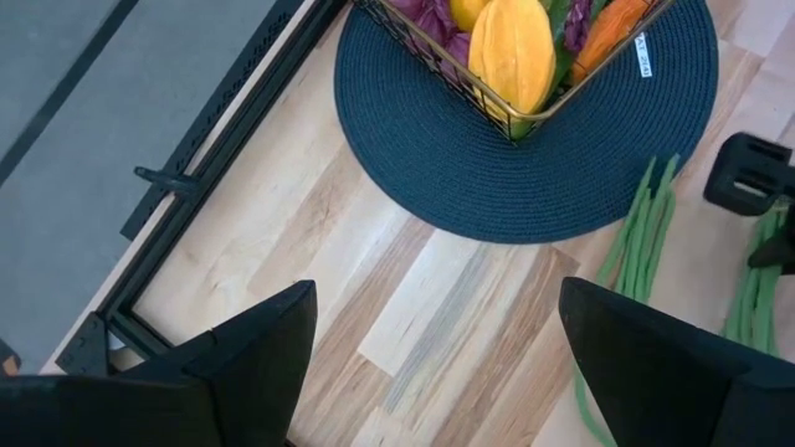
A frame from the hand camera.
<question>Quick one: depth of the smooth yellow toy fruit located at (512, 47)?</question>
<answer>31.7 cm</answer>
<question>how far till the fingertips are even with the basket located at (517, 123)</question>
<answer>24.5 cm</answer>
<question>Am I to the right of the smooth yellow toy fruit located at (512, 47), meaning I should slide left? True or false?</question>
<answer>false</answer>
<question>Looking at this wrist-camera photo, should the end effector go up or down to be pointed right at the basket located at (517, 123)?</question>
<answer>up</answer>
<question>You're trying to reach the basket located at (517, 123). Move left or right?</question>
<answer>right</answer>
